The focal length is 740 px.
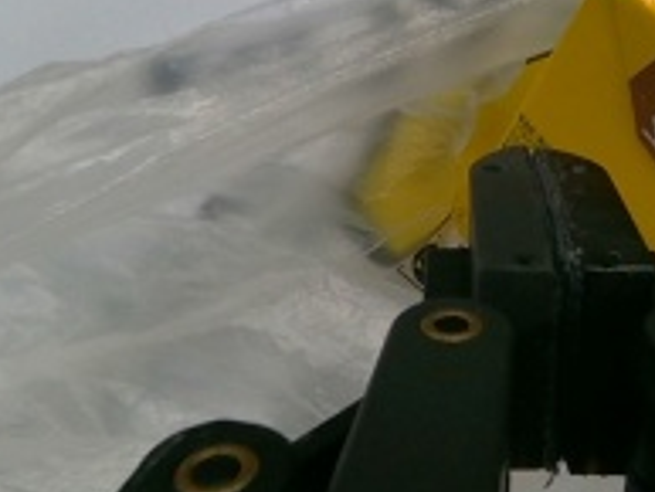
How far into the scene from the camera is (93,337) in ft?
0.587

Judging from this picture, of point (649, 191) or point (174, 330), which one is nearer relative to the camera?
point (649, 191)

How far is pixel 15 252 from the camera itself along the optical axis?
0.606ft

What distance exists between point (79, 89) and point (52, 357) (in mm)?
72

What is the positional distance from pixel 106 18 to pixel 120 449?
0.122 metres

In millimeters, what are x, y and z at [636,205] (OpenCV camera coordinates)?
(50, -6, 112)

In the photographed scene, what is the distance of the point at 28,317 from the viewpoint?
180mm

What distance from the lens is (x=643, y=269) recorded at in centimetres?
7.7

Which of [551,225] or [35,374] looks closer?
[551,225]

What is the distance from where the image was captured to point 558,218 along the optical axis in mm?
87

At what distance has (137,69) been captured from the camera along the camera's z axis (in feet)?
0.689

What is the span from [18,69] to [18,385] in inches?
3.42

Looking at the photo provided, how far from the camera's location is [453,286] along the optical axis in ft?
0.295

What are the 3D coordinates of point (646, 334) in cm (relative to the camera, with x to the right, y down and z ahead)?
(3.2, 0.9, 7.0)

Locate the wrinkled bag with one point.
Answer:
(83, 215)

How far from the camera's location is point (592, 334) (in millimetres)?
78

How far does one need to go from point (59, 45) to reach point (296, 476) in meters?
0.182

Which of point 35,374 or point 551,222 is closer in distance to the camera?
point 551,222
